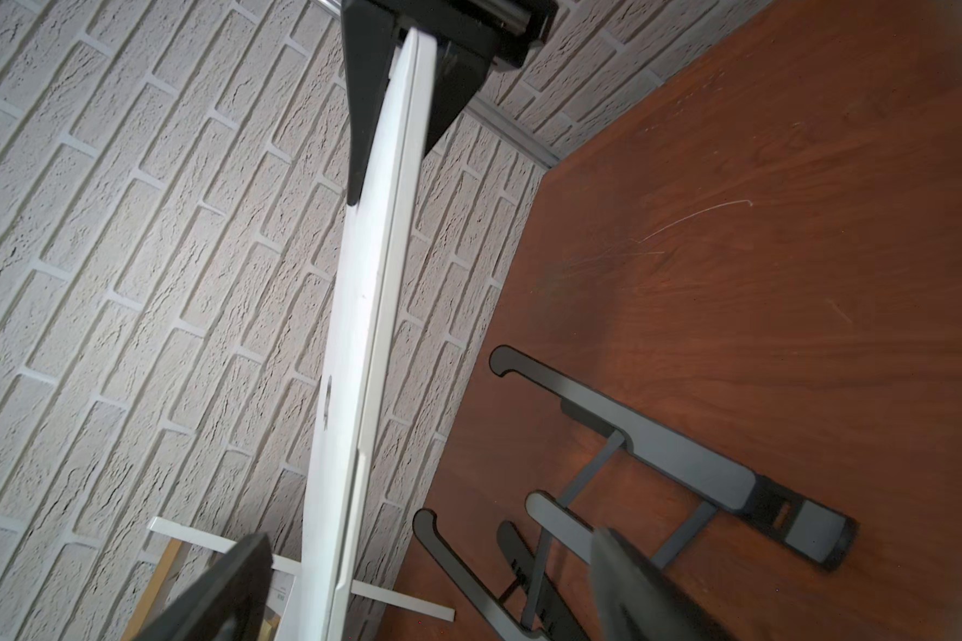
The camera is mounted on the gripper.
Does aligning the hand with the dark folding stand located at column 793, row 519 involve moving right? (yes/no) Yes.
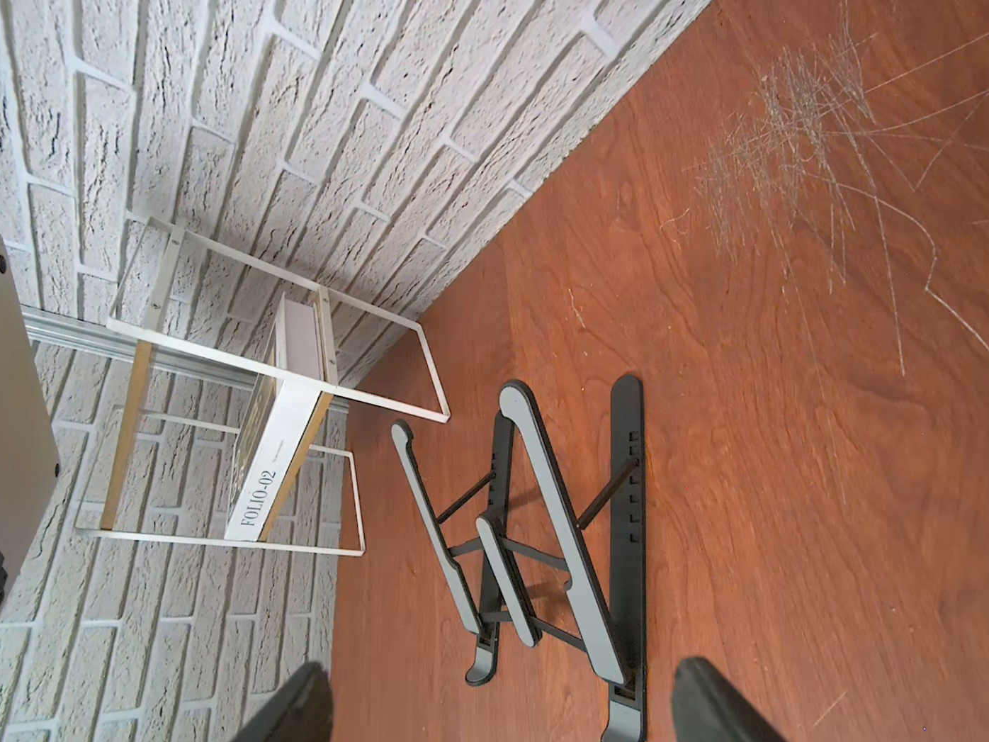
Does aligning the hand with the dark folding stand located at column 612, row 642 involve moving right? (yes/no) Yes.
